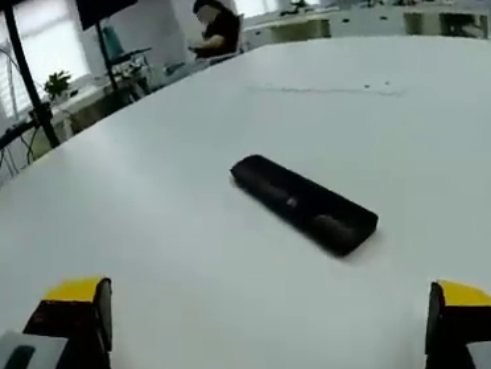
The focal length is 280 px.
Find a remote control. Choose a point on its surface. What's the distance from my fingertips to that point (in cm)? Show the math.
Where the fingertips would meet: at (290, 259), depth ≈ 12.8 cm
Remote control: at (304, 203), depth ≈ 21.1 cm
Forward = object depth - fingertip depth = 21.1 - 12.8 = 8.3 cm
Right of the fingertips ≈ 1.7 cm
Down from the fingertips ≈ -1.1 cm
Distance = sqrt(forward^2 + right^2 + down^2) = sqrt(8.3^2 + 1.7^2 + (-1.1)^2) = 8.5 cm
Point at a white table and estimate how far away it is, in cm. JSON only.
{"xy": [173, 312], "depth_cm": 16.1}
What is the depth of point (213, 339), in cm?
14.0
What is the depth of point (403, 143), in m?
0.279
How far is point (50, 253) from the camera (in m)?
0.231
